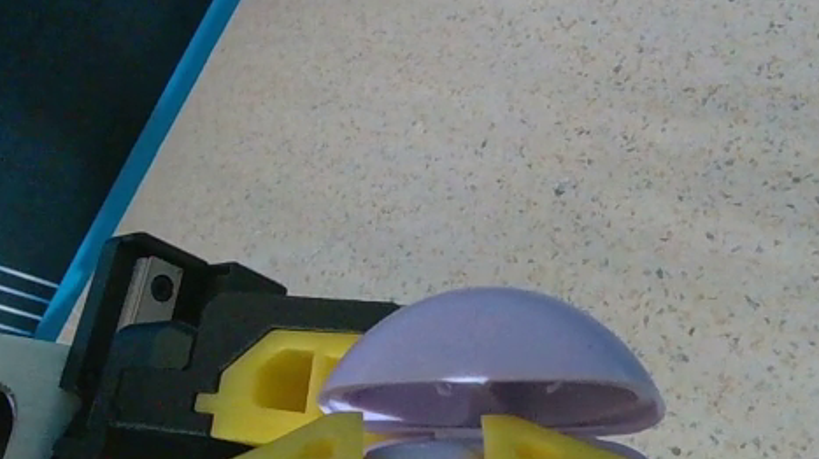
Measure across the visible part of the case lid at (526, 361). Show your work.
Actual size ≈ 4.0 cm
Edges: (341, 361), (639, 361)
Size in pixels = 639 − 341 = 298 px
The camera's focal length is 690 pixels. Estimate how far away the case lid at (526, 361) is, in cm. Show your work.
Distance = focal length × actual size / size in pixels = 690 × 4.0 / 298 = 9.3 cm
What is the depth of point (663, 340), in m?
0.289
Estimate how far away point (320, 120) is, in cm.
52.0
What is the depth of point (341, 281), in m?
0.431
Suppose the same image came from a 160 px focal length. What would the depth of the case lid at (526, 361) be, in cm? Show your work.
Distance = focal length × actual size / size in pixels = 160 × 4.0 / 298 = 2.1 cm
